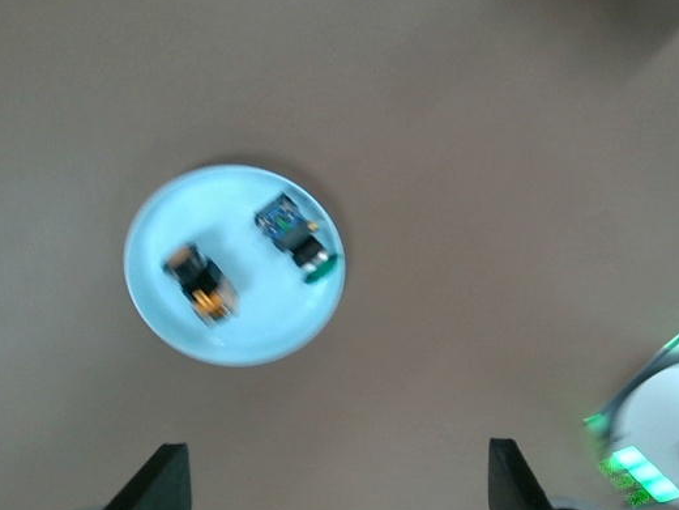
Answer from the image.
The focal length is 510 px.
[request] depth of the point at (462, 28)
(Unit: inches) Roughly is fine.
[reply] I'd estimate 17 inches.
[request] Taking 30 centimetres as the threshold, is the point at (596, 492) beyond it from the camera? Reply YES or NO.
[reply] YES
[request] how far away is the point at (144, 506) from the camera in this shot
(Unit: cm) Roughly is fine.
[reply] The depth is 12 centimetres.
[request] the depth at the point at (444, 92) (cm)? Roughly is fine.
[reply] 44 centimetres or so.
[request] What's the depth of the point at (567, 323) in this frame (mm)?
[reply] About 539 millimetres.
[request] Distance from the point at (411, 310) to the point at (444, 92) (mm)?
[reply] It's about 210 millimetres.
